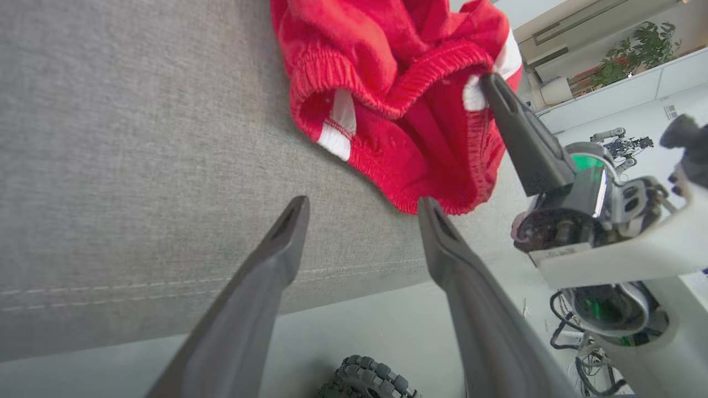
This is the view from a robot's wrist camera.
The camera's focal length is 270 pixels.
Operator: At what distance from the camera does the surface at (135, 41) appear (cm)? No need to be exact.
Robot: It's 10 centimetres away.
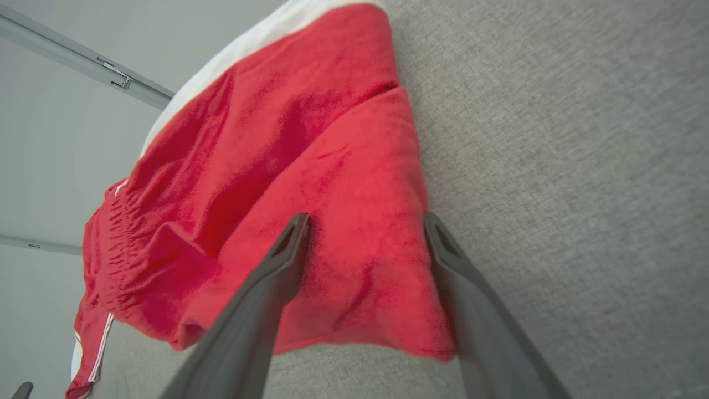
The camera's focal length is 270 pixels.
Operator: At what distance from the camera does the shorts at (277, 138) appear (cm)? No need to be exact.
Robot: It's 12 centimetres away.
